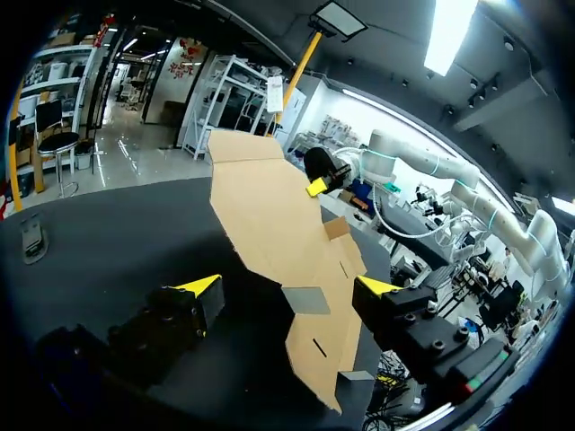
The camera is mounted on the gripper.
[request] I need the actual distance from the spot at (367,88) to the spot at (310,125), not the on-screen one. (in feet) No need to be exact. Spell it out.
[reply] six feet
[request] Work out how far the spot at (367,88) is from the camera's viewpoint. (in feet) No need to be exact. Spell it out.
[reply] twelve feet
[request] Which is closer to where the photo was taken from, the spot at (310,125) or the spot at (239,292)?
[reply] the spot at (239,292)
[request] Is the spot at (225,106) in excess of 18 feet from the lens? (Y/N)
[reply] N
[request] The spot at (273,159) — depth? (in feet) No need to be exact. Spell it out.
[reply] one foot
